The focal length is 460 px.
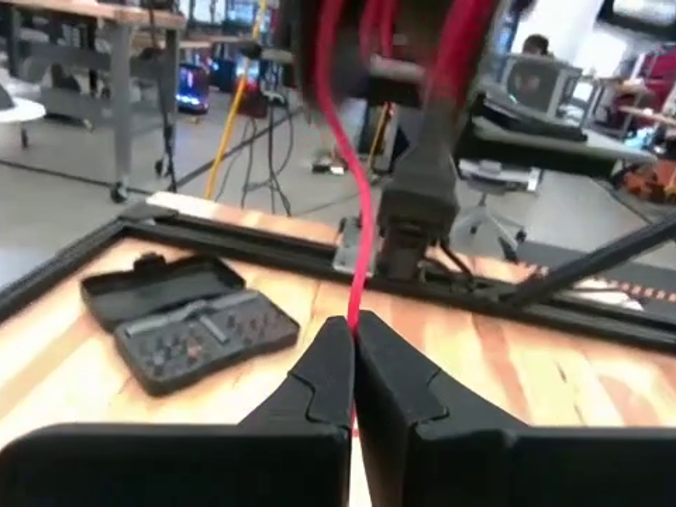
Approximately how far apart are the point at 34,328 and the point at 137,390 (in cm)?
13.3

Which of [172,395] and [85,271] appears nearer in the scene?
[172,395]

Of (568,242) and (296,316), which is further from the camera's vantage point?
(568,242)

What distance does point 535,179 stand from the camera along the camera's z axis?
2.646 metres

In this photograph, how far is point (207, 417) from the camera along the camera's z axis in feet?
1.161

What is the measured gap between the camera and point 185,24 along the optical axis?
2.800 metres

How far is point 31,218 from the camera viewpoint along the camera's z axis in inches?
85.24

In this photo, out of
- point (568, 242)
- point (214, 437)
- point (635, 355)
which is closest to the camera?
point (214, 437)

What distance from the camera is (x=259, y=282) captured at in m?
0.555

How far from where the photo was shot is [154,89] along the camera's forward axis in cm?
315.4

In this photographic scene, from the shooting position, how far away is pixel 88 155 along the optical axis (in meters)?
3.163

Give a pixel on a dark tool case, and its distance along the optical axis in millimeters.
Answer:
(186, 320), 425 millimeters

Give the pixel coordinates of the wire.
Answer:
(366, 216)

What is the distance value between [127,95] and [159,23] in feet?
1.618

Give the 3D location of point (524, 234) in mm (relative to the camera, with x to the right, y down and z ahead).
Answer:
(1158, -117, 2933)

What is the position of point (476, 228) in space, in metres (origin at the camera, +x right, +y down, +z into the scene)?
(0.870, -0.155, 2.957)

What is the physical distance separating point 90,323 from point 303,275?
25.7cm

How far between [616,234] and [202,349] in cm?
365.2

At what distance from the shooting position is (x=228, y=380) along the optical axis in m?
0.394
